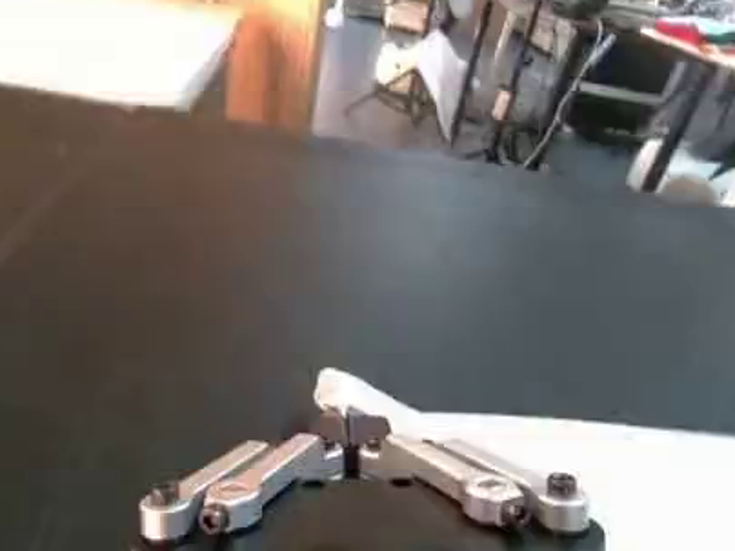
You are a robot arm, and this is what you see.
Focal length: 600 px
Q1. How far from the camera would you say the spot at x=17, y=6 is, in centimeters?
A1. Roughly 78.9 cm.

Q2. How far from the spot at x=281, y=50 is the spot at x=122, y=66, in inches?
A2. Roughly 16.4 in.

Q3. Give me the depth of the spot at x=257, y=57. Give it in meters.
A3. Roughly 1.049 m.

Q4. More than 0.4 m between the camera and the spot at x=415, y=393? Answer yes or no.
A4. No.

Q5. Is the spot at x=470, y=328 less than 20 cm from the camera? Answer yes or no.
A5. No.

